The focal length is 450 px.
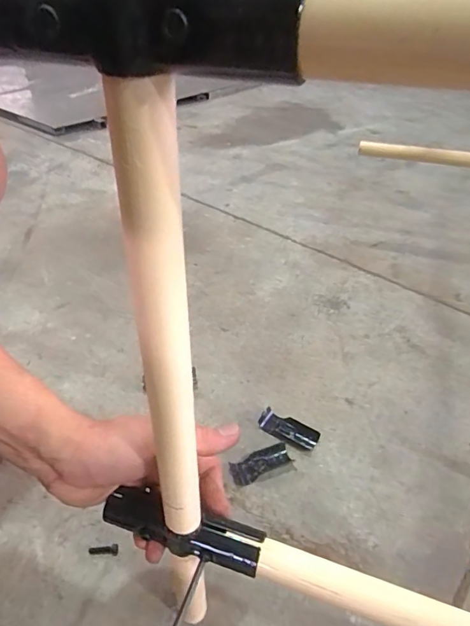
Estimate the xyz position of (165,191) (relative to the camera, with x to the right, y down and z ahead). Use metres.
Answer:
(-0.029, -0.051, 0.186)

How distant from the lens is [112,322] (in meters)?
0.777

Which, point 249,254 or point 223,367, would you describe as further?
point 249,254

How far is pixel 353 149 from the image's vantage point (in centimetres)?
160.3

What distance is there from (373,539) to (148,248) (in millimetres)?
475

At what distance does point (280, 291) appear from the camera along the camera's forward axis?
2.902ft

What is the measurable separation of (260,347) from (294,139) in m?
1.146

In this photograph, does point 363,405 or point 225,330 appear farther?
point 225,330

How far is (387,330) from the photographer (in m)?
0.806

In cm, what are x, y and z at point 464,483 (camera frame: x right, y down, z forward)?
(29.8, 22.2, 58.1)

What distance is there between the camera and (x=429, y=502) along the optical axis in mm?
556

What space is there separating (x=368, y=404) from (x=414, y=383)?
96mm

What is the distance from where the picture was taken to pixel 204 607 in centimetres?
44.5

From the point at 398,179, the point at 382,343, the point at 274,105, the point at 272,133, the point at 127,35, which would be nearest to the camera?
the point at 127,35

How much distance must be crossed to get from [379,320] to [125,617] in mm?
606

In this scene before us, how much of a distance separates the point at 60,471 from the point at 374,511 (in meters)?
0.392

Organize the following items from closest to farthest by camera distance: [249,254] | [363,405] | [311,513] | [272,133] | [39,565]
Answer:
[39,565], [311,513], [363,405], [249,254], [272,133]

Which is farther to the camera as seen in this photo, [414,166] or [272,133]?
[272,133]

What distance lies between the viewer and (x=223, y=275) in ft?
3.067

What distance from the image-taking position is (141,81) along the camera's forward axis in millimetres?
160

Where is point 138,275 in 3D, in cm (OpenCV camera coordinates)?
(-4.5, -1.8, 20.7)

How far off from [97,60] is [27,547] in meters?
0.511

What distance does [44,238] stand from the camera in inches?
41.09
